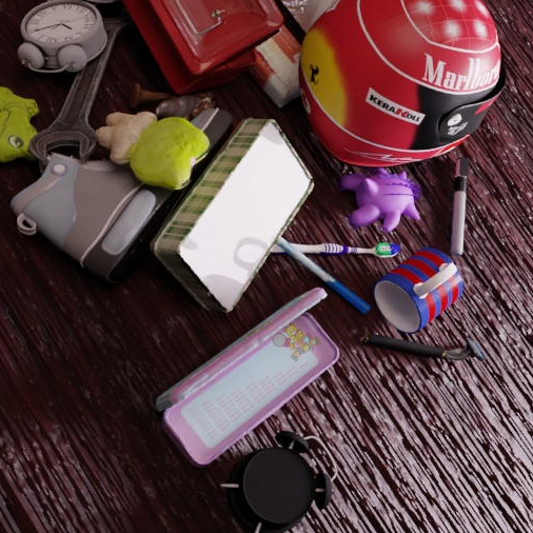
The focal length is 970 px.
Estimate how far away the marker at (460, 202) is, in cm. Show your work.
Edges: (462, 157), (456, 258)
Physical size across the view ~ 13.1 cm
Size in pixels = sqrt((462 - 456)**2 + (258 - 157)**2) = 101 px
Depth = focal length * physical size / size in pixels = 970 * 13.1 / 101 = 125.8 cm
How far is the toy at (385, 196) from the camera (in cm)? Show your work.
Edges: (341, 188), (420, 188)
Physical size across the view ~ 9.7 cm
Size in pixels = 420 - 341 = 79 px
Depth = focal length * physical size / size in pixels = 970 * 9.7 / 79 = 119.1 cm
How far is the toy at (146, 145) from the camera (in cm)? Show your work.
Edges: (98, 143), (210, 143)
Physical size across the view ~ 11.7 cm
Size in pixels = 210 - 98 = 112 px
Depth = focal length * physical size / size in pixels = 970 * 11.7 / 112 = 101.3 cm
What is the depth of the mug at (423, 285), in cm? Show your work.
Edges: (382, 315), (453, 261)
Physical size across the view ~ 10.3 cm
Size in pixels = sqrt((453 - 382)**2 + (315 - 261)**2) = 89 px
Depth = focal length * physical size / size in pixels = 970 * 10.3 / 89 = 112.3 cm
